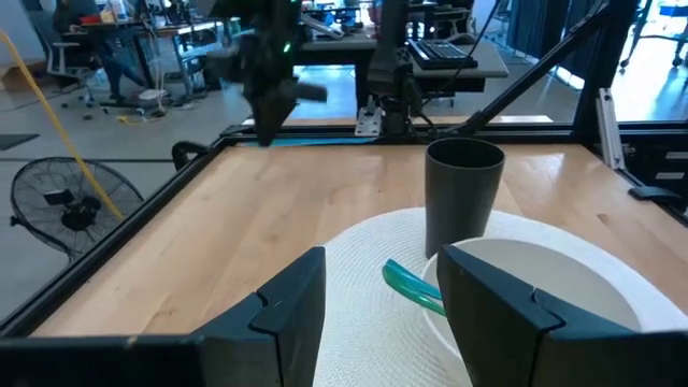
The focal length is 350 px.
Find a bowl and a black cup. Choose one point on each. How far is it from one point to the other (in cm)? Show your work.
Bowl: at (539, 264), depth ~ 31.2 cm
Black cup: at (474, 170), depth ~ 31.4 cm
Difference in the image plane ~ 10.3 cm
Depth difference = 31.4 - 31.2 = 0.2 cm
Distance = sqrt(difference in the image plane**2 + depth difference**2) = sqrt(10.3**2 + 0.2**2) = 10.3 cm
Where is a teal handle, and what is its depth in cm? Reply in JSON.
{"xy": [398, 283], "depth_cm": 25.0}
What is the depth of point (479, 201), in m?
0.332
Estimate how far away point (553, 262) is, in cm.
30.4
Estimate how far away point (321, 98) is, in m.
0.430
